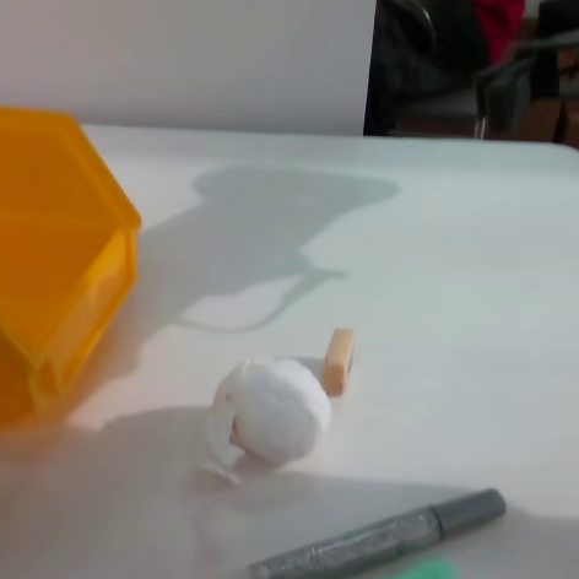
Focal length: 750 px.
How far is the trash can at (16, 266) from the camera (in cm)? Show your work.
Real span: about 16.1 cm
Edges: (16, 109), (16, 425)
Span in pixels = 425 - 109 = 316 px
Depth = focal length * real span / span in pixels = 750 * 16.1 / 316 = 38.2 cm
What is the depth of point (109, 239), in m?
0.379
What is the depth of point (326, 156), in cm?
64.1
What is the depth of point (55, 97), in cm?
69.7
